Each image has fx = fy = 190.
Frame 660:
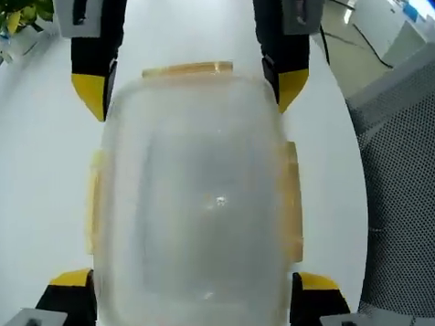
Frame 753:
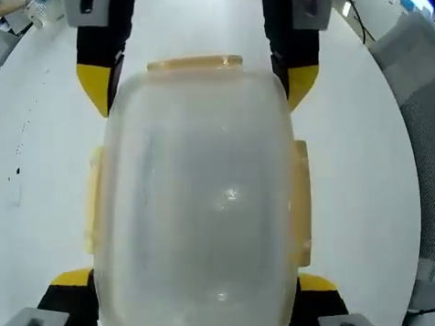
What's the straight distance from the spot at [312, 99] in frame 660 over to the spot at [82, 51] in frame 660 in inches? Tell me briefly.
Around 8.7 inches, point to point.
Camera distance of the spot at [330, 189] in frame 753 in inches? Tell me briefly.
Looks like 6.3 inches.
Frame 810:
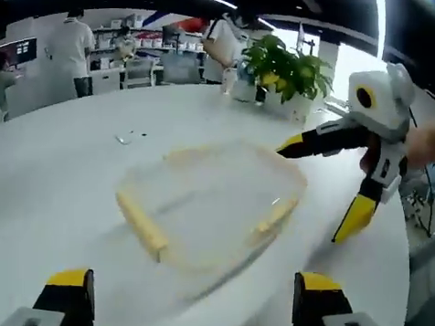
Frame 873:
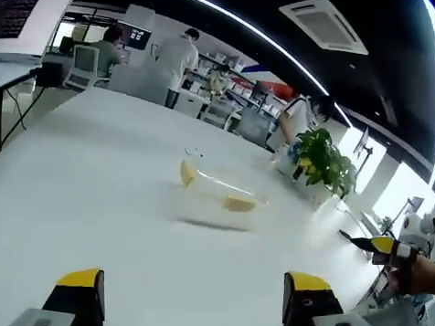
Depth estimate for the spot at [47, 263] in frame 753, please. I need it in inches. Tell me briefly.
About 5.6 inches from the camera.
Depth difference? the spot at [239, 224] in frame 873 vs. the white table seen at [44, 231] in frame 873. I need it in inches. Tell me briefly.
Roughly 9.3 inches.
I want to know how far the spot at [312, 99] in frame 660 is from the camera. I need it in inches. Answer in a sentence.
It's about 7.8 inches away.
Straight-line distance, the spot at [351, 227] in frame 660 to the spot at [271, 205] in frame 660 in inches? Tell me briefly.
Best guess: 3.9 inches.
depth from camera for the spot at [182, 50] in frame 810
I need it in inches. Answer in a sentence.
That's 169.0 inches.
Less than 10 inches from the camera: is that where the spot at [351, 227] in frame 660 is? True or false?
true
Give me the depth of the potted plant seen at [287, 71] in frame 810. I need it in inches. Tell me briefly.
Roughly 24.5 inches from the viewpoint.
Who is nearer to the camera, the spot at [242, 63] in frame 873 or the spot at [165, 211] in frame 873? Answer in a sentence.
The spot at [165, 211] in frame 873 is the nearer one.
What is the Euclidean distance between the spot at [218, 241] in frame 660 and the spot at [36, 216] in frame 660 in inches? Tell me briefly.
~9.4 inches
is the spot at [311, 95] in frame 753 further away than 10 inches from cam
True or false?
false
